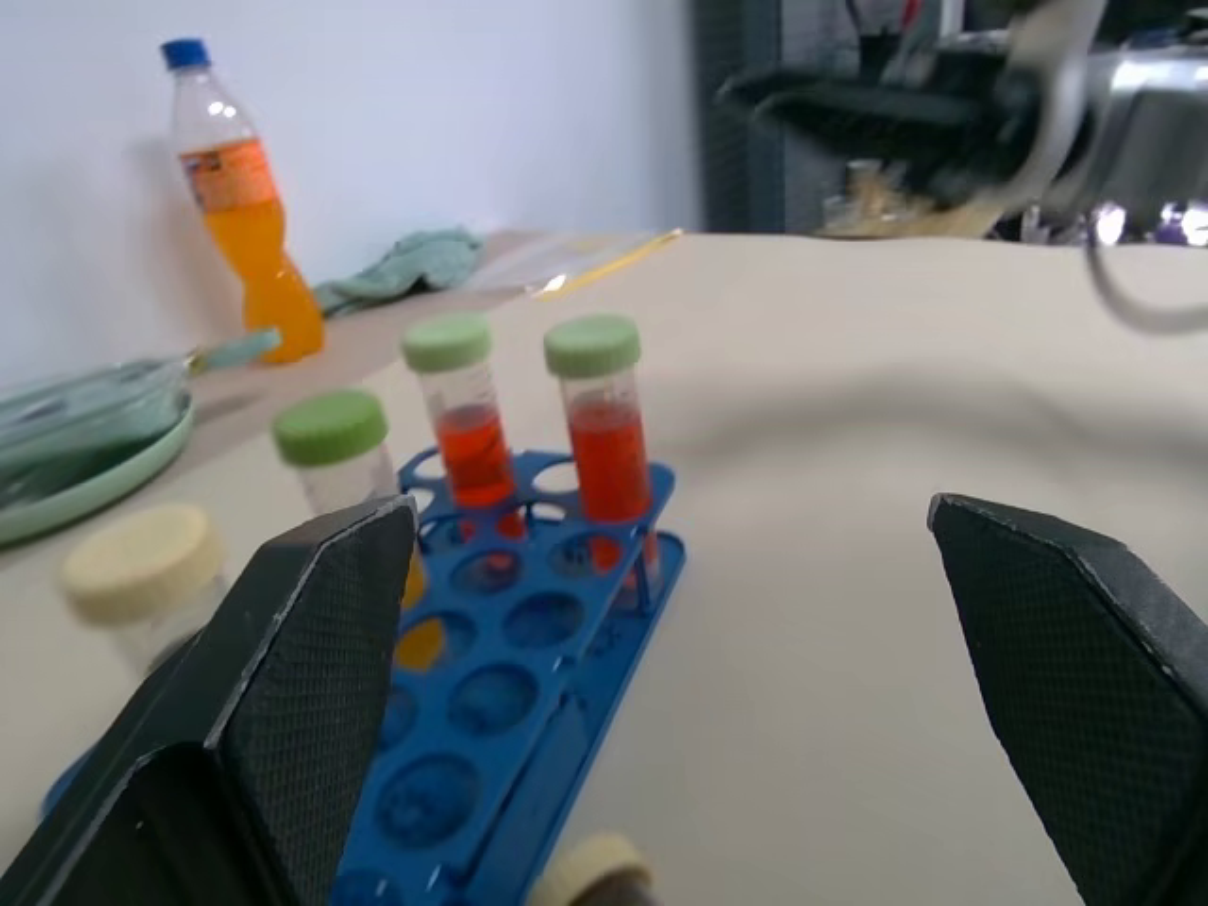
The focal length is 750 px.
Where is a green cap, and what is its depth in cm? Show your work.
Position in the image: (329, 429)
Edges: (278, 445), (382, 411)
Span in pixels = √((382 − 278)² + (445 − 411)²) = 109 px
True span ≈ 3.1 cm
Distance from the camera = focal length × true span / span in pixels = 750 × 3.1 / 109 = 21.3 cm
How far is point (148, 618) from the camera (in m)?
0.179
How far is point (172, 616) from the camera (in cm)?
18.2
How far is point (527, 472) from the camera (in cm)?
31.9
